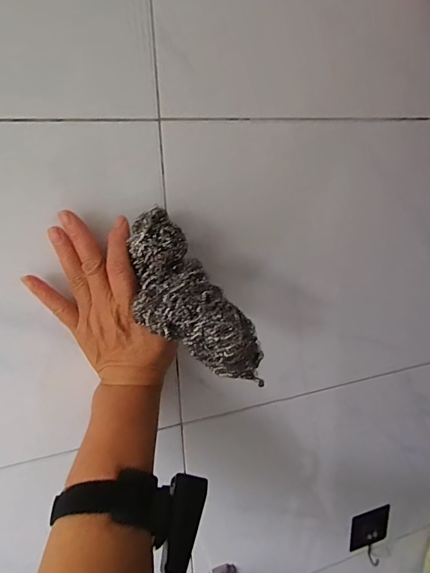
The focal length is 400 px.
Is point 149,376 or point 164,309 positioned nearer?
point 164,309

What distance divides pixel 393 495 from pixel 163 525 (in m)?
0.43

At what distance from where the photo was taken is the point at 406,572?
65.1 cm

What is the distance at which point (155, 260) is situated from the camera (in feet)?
1.01

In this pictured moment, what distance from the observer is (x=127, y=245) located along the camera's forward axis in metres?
0.31

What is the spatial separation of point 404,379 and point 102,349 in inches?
15.97

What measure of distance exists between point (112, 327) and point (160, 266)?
0.07 m

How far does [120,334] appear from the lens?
324mm

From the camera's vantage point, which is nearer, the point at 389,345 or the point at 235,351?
the point at 235,351

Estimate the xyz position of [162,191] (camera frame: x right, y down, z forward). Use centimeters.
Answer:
(-4.7, -8.4, 35.2)

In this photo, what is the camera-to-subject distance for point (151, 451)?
319 millimetres

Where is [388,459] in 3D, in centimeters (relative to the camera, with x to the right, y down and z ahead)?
(25.5, 25.6, 58.5)

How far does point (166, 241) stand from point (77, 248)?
74 millimetres

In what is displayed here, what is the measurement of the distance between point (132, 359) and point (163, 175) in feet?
0.53

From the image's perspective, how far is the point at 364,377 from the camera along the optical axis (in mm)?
503

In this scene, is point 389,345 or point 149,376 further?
point 389,345

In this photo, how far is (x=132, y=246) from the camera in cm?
31.1

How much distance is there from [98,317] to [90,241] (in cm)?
6.2

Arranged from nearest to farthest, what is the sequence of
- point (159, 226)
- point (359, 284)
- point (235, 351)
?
point (235, 351), point (159, 226), point (359, 284)

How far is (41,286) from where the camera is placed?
12.66 inches

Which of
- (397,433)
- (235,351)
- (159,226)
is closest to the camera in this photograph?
(235,351)

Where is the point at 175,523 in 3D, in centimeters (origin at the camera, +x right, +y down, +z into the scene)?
(-3.1, 18.6, 31.0)

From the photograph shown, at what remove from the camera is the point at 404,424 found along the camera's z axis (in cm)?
56.2
